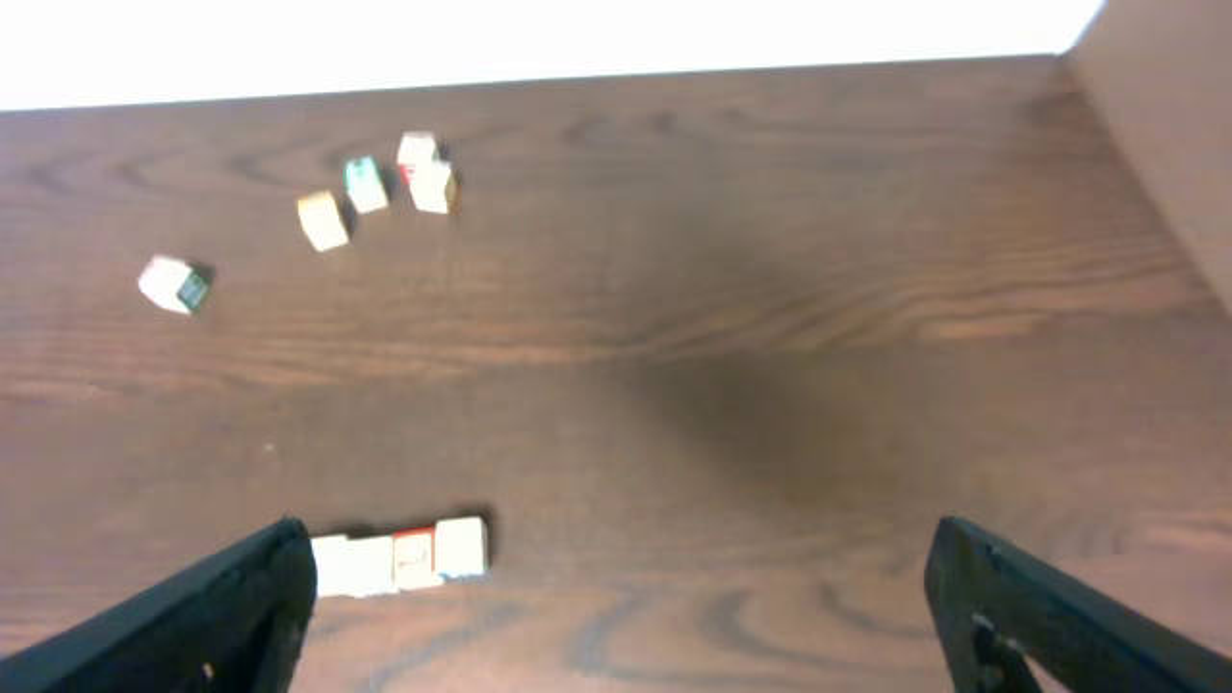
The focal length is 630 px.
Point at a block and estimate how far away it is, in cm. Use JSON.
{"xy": [174, 285], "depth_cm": 51.2}
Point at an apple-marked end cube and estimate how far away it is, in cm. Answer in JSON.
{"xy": [366, 189], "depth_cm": 56.6}
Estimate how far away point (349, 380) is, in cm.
50.4
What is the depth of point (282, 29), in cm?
59.2
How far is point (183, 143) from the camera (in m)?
0.628
